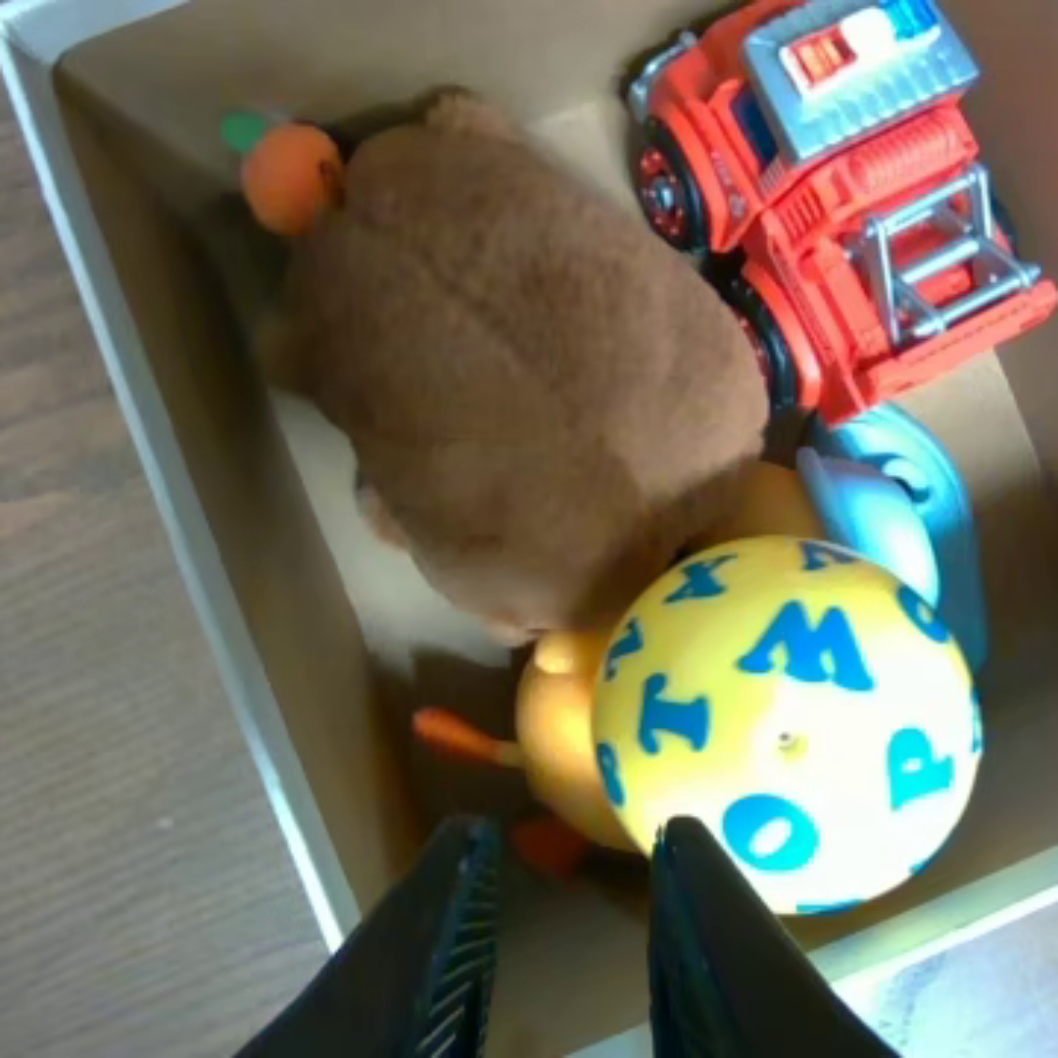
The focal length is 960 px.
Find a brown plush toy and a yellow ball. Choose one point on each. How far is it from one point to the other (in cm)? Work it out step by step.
Brown plush toy: at (521, 354), depth ≈ 15.4 cm
Yellow ball: at (789, 709), depth ≈ 13.7 cm
Difference in the image plane ≈ 6.7 cm
Depth difference = 15.4 - 13.7 = 1.7 cm
Distance = sqrt(difference in the image plane^2 + depth difference^2) = sqrt(6.7^2 + 1.7^2) = 6.9 cm
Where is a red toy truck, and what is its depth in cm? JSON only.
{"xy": [806, 166], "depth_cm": 18.5}
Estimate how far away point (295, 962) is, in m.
0.238
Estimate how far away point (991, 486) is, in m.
0.246
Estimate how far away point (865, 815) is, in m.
0.137
